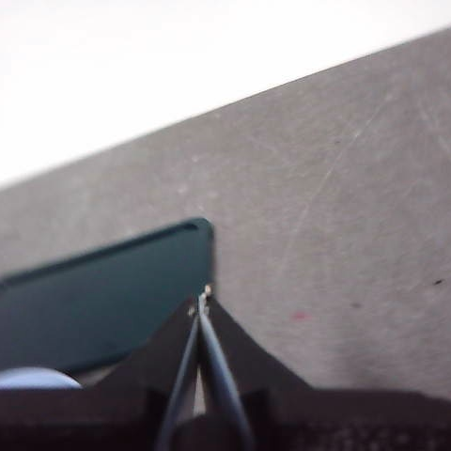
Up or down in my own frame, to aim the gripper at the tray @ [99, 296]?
down
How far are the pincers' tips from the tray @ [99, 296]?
277 mm
